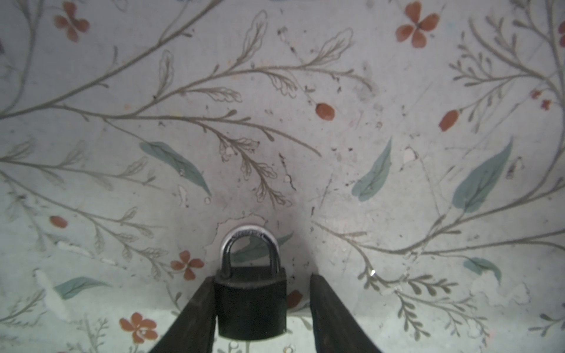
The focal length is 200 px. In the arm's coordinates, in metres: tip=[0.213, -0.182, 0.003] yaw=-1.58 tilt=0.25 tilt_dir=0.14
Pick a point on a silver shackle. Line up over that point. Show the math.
Silver shackle: at (249, 241)
Going straight down, the gripper lands at: (264, 288)
Error right in the image ≈ -0.007 m
Error up in the image ≈ 0.022 m
Image right, in the arm's axes = (cos(yaw), sin(yaw)) = (cos(-1.58), sin(-1.58)) = (-0.009, -1.000)
Image up, in the arm's axes = (-sin(yaw), cos(yaw)) = (1.000, -0.009)
Move = error right × image right + error up × image up = -0.007 × (-0.009, -1.000) + 0.022 × (1.000, -0.009) = (0.022, 0.007) m
Target = tip + move = (0.213, -0.182) + (0.022, 0.007) = (0.235, -0.175) m
Length of the move = √(0.022² + 0.007²) = 0.023 m
Lined up to begin with (within 0.02 m)? 0.023 ≥ 0.02, so no
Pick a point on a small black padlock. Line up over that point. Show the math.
Small black padlock: at (250, 305)
Going straight down, the gripper lands at: (264, 288)
Error right in the image ≈ -0.006 m
Error up in the image ≈ 0.002 m
Image right, in the arm's axes = (cos(yaw), sin(yaw)) = (cos(-1.58), sin(-1.58)) = (-0.009, -1.000)
Image up, in the arm's axes = (-sin(yaw), cos(yaw)) = (1.000, -0.009)
Move = error right × image right + error up × image up = -0.006 × (-0.009, -1.000) + 0.002 × (1.000, -0.009) = (0.002, 0.006) m
Target = tip + move = (0.213, -0.182) + (0.002, 0.006) = (0.215, -0.176) m
Length of the move = √(0.002² + 0.006²) = 0.006 m
Lined up to begin with (within 0.02 m)? 0.006 < 0.02, so yes
